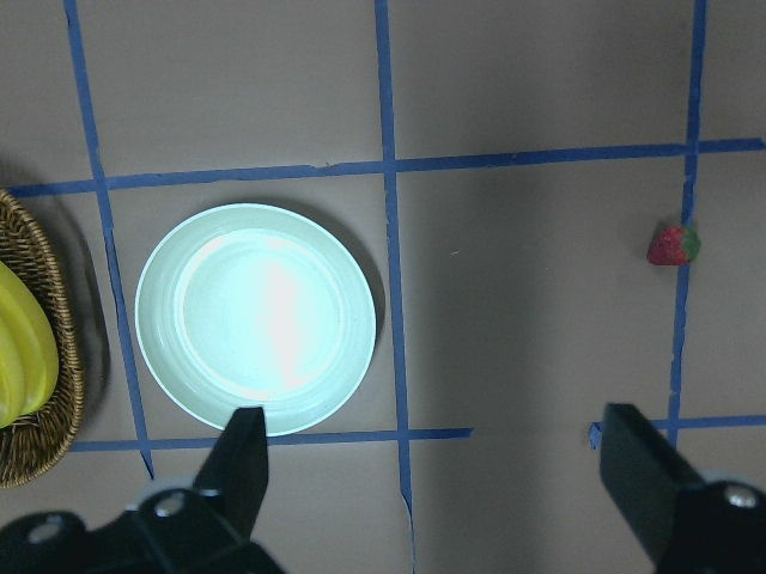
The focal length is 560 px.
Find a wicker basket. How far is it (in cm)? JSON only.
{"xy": [38, 439], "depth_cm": 49.0}
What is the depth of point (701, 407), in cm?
48.9
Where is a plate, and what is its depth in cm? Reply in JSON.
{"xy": [256, 311], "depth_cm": 47.1}
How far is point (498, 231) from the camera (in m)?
0.456
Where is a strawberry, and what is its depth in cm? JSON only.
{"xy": [674, 245], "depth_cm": 42.6}
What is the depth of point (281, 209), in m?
0.433
